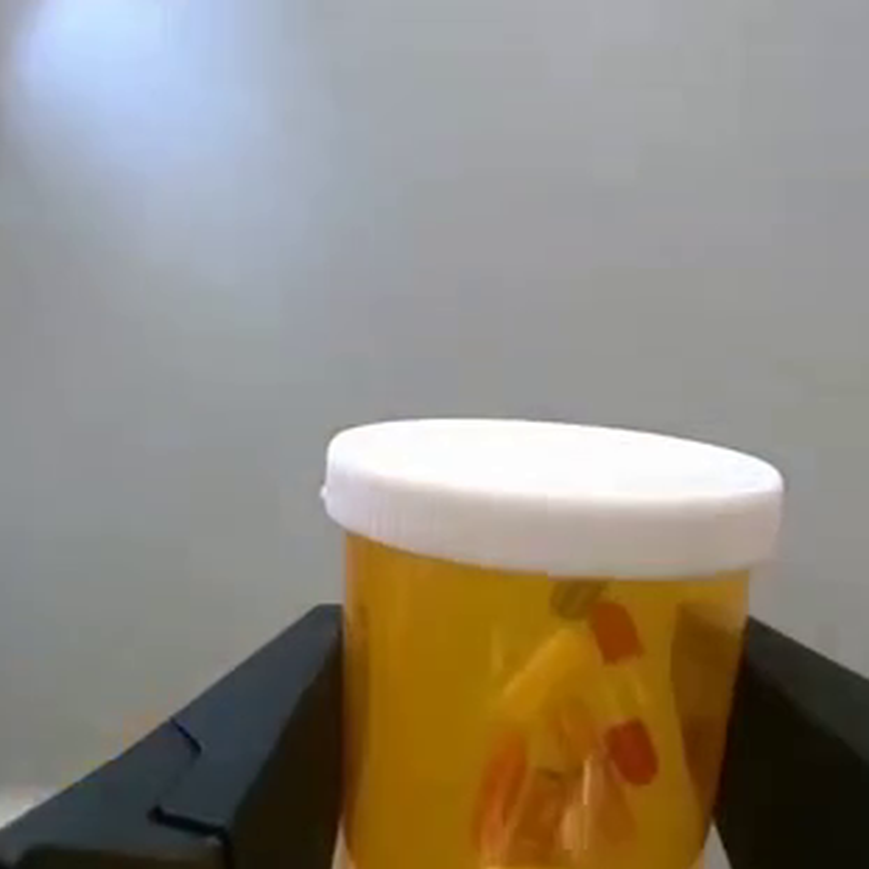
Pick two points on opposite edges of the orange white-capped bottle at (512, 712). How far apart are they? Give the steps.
True size: about 3.6 cm
Opposite edges: (345, 712), (730, 712)
Apparent size = 730 - 345 = 385 px
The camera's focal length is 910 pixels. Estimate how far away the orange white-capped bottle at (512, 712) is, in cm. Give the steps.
Distance from the camera = focal length * true size / apparent size = 910 * 3.6 / 385 = 8.5 cm
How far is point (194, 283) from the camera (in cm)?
29.9
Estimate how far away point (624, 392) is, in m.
0.214
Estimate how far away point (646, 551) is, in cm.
7.4
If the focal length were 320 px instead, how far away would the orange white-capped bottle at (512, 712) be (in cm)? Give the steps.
Distance from the camera = focal length * true size / apparent size = 320 * 3.6 / 385 = 3.0 cm
